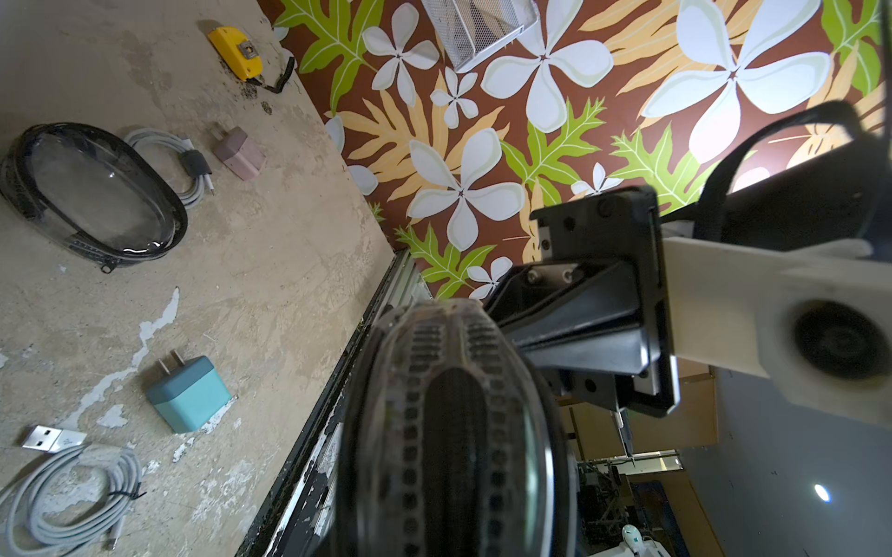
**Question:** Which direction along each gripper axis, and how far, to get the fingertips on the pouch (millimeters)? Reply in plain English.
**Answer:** The fingertips need to go 289 millimetres to the left, 27 millimetres up and 202 millimetres forward.

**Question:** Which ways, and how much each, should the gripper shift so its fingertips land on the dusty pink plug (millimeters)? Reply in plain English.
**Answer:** Estimate: 242 millimetres to the left, 43 millimetres up and 332 millimetres forward.

